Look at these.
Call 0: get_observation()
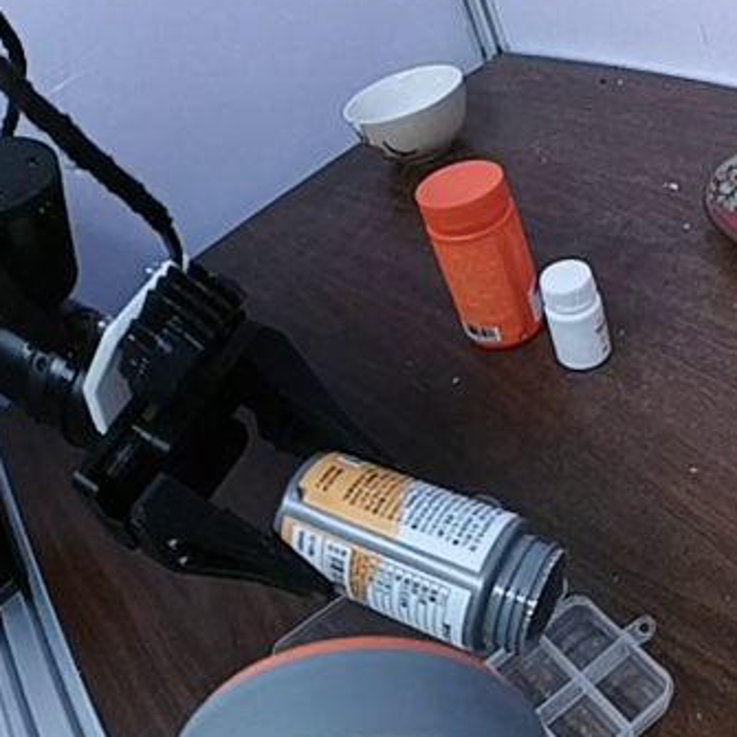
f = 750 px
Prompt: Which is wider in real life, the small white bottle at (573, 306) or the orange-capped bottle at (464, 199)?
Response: the orange-capped bottle

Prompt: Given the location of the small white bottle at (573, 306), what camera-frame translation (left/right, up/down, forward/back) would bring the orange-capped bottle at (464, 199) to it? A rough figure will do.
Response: right: 6 cm, then down: 6 cm, then forward: 0 cm

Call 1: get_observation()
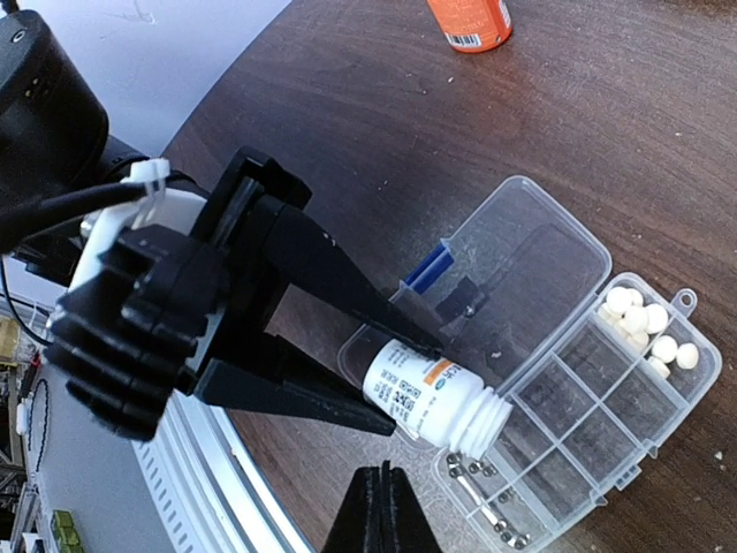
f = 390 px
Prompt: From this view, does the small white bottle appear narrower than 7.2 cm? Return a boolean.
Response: true

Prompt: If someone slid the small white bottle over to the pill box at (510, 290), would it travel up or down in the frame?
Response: up

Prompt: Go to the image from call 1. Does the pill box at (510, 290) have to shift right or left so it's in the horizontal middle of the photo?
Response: left

